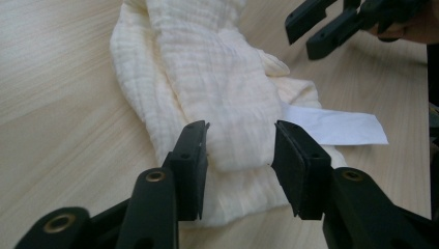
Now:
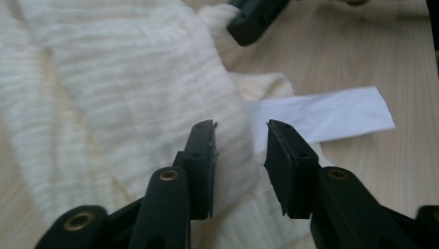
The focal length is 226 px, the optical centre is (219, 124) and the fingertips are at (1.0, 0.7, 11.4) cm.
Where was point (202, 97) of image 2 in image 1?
[252, 89]
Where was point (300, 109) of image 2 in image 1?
[318, 118]
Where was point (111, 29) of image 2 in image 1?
[198, 29]
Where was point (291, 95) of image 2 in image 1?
[315, 102]
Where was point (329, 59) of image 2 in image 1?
[344, 84]
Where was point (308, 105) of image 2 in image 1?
[324, 116]
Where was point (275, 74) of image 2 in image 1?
[308, 81]
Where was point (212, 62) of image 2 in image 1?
[259, 71]
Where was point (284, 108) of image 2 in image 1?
[305, 114]
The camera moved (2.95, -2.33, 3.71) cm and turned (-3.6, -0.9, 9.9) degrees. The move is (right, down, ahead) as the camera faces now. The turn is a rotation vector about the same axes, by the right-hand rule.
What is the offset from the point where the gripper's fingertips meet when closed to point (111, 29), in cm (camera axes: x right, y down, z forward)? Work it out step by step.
Same point in image 1: (198, 29)
Lens distortion: small
With the camera's turn undone = (198, 29) rotated by (3.6, 0.9, -9.9) degrees = (183, 17)
Disparity in x = 183 - 111 = 72 px
Pixels from centre = 183 - 219 = -36 px
Depth = (focal length × move right - pixels from centre × move ahead) / disparity = (226 × 2.95 - (-36) × 3.71) / 72 = (666.7 - (-133.56)) / 72 = 800.26 / 72 = 11.1 cm
Right of the camera = (x - centre x) × depth / focal length = (111 - 219) × 11.1 / 226 = -5.3 cm
Down from the camera = (y - centre y) × depth / focal length = (29 - 124) × 11.1 / 226 = -4.7 cm
Offset = (right, down, depth) - fingertips = (-5.3, -4.7, 11.1) - (1.0, 0.7, 11.4) = (-6.3, -5.4, -0.3) cm
If I closed now, would that point be between the fingertips? no
